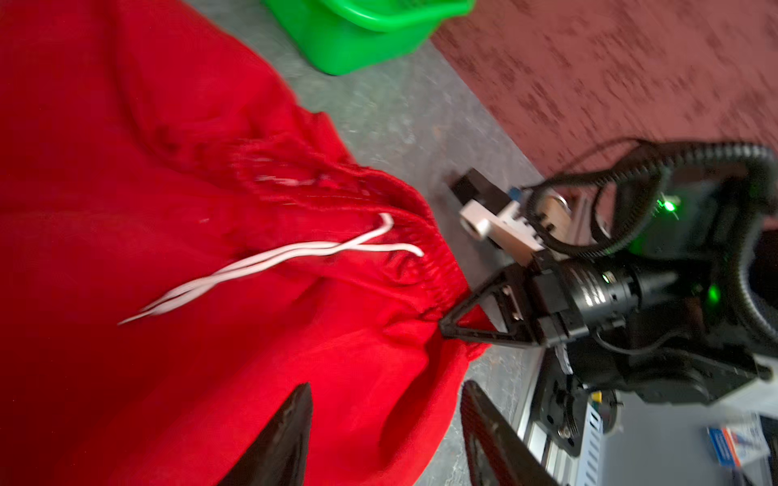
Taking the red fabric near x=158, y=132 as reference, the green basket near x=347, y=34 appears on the right side in the photo.
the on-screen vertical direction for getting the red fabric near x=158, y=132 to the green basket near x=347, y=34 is up
